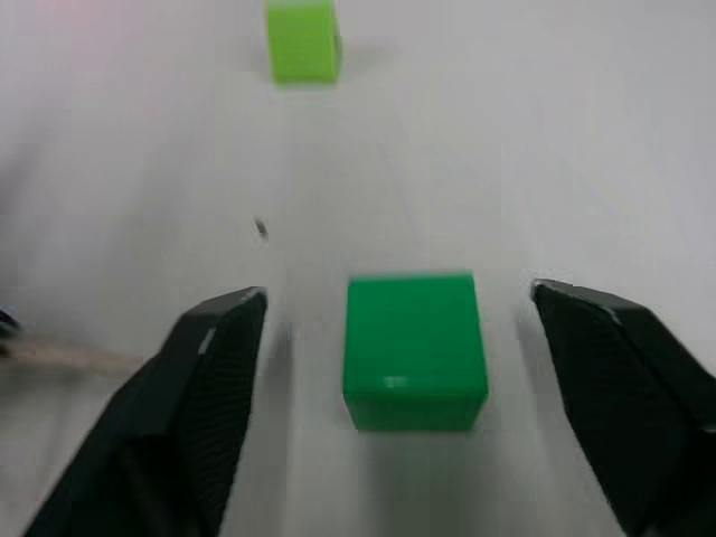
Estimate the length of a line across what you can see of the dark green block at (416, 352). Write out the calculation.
Physical size ≈ 2.9 cm
Edge pixels: (344, 352), (483, 352)
Apparent size = 483 − 344 = 139 px
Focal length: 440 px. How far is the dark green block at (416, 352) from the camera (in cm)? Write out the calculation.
Depth = focal length × physical size ÷ apparent size = 440 × 2.9 ÷ 139 = 9.2 cm
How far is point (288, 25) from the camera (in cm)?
18.9
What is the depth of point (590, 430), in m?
0.079
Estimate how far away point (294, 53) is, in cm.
19.7
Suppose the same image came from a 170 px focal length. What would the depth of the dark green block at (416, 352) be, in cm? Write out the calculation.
Depth = focal length × physical size ÷ apparent size = 170 × 2.9 ÷ 139 = 3.5 cm
